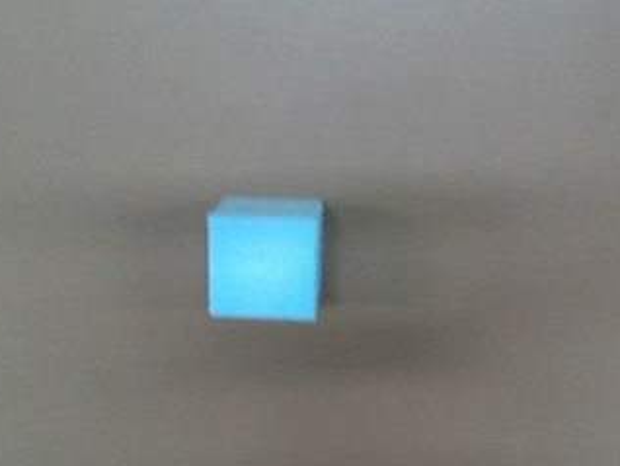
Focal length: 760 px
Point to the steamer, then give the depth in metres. No steamer visible
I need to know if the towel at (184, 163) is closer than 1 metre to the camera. Not in view
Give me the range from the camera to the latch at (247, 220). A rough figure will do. Not found
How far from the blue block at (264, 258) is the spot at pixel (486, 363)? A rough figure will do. 0.17 metres
